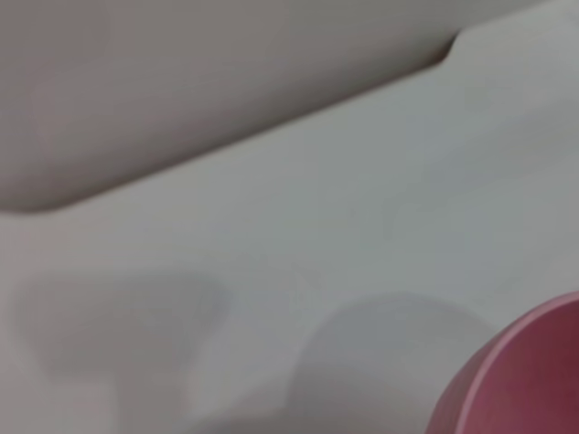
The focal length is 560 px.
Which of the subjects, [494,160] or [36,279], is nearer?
[36,279]

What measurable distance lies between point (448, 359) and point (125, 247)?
203 mm

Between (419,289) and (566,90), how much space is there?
10.19 inches

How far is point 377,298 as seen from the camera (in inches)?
13.64

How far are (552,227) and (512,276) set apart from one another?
5.7 centimetres

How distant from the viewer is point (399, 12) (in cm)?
41.3

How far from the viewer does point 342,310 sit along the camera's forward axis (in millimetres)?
337

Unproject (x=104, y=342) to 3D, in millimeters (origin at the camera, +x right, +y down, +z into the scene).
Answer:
(-100, 68, 302)

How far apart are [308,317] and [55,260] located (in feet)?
0.496

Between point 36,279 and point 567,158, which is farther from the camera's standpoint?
point 567,158

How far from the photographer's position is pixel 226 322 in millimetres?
318

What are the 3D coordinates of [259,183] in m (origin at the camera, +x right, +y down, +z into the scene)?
(-0.021, -0.023, 0.379)

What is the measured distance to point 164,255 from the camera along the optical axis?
337 mm

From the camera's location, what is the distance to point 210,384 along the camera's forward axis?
11.70 inches

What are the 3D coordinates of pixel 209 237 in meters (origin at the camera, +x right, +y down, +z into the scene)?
(-0.050, 0.013, 0.347)

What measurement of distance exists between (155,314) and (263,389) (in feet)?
0.243

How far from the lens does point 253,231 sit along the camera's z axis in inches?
14.01

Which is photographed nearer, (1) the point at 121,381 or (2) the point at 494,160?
(1) the point at 121,381

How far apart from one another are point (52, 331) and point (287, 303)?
5.14 inches

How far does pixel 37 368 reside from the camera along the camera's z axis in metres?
0.289

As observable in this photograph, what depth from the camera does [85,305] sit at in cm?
31.3
